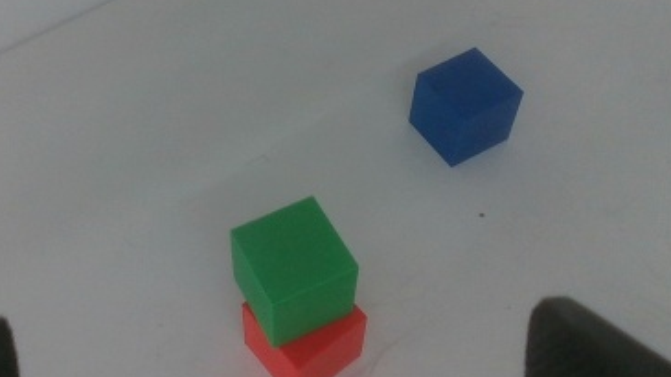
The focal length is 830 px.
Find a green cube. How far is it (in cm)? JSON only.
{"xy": [296, 269], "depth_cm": 41.6}
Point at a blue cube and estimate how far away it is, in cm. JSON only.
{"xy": [467, 96], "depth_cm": 55.5}
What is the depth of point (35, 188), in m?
0.60
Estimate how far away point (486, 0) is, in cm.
68.9
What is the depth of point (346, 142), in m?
0.61
